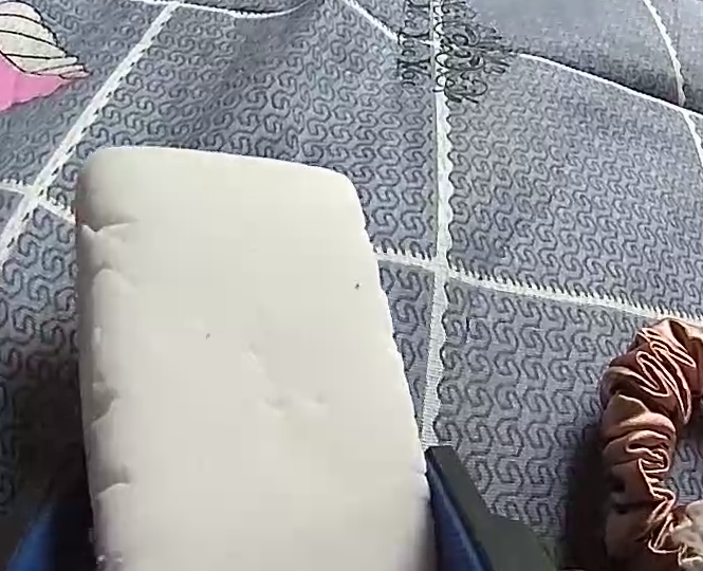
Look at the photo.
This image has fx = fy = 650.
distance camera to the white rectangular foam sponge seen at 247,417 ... 0.096m
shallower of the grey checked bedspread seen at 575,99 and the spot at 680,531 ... The spot at 680,531
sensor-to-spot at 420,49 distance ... 0.218m
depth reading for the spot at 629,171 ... 0.201m
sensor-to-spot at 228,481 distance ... 0.090m
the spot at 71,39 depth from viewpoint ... 0.191m
